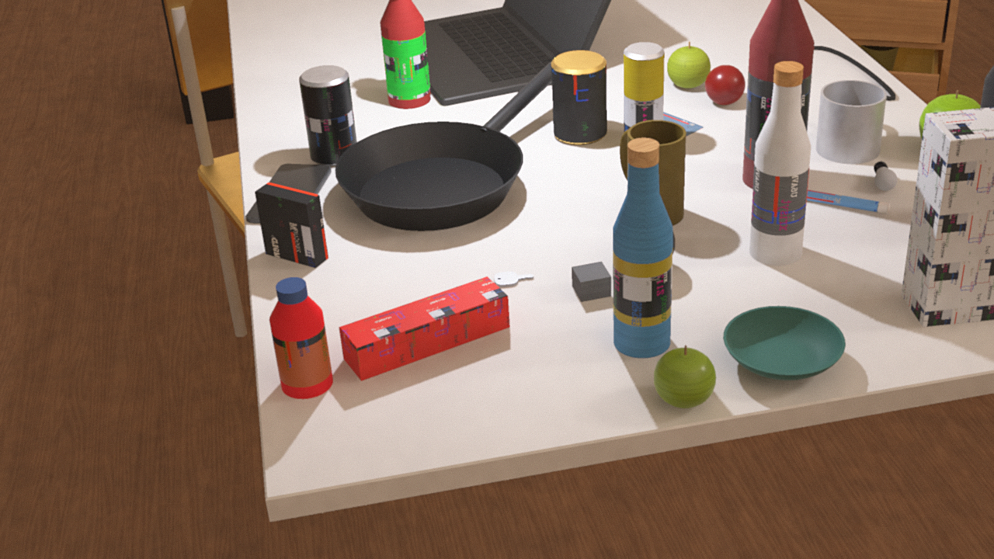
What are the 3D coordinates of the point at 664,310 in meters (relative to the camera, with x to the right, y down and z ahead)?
(0.170, 0.032, 1.313)

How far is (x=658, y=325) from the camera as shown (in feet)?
4.321

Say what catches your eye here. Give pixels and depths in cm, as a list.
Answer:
- mug (850,123): 163.7 cm
- block (591,281): 141.9 cm

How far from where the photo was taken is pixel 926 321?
1.350m

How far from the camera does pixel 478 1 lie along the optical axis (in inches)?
88.26

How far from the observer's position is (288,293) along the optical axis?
1.254 m

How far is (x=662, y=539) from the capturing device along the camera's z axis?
2436 mm

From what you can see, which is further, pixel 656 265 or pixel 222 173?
pixel 222 173

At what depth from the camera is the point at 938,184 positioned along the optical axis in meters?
1.276

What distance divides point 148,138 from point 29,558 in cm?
185.0

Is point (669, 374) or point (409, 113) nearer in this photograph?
point (669, 374)

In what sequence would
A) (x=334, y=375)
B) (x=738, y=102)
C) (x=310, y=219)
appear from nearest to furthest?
(x=334, y=375) < (x=310, y=219) < (x=738, y=102)

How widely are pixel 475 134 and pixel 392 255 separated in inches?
10.41

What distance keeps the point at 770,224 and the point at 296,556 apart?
135.3 cm

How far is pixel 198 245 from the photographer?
136.33 inches

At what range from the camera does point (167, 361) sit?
9.897ft

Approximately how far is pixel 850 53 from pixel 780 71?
2.156ft

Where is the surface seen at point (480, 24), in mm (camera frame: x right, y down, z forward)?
(-27, -418, 2116)
